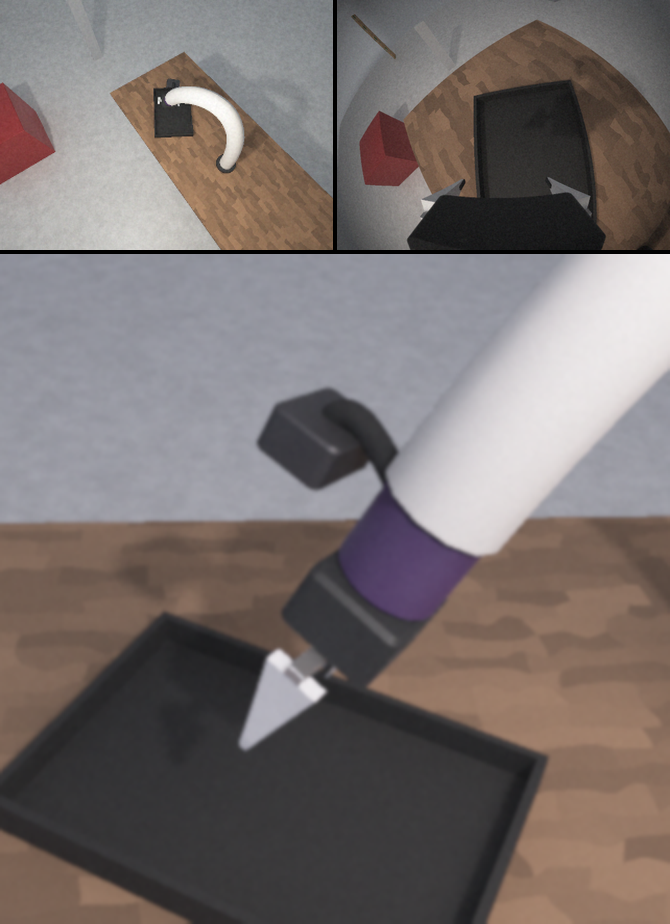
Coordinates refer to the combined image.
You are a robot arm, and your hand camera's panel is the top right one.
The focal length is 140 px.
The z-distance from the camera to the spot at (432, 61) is 66.4 inches.
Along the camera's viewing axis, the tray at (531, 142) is 9.5 inches out.
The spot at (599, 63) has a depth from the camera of 10.4 inches.
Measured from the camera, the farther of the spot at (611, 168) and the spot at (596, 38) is the spot at (596, 38).
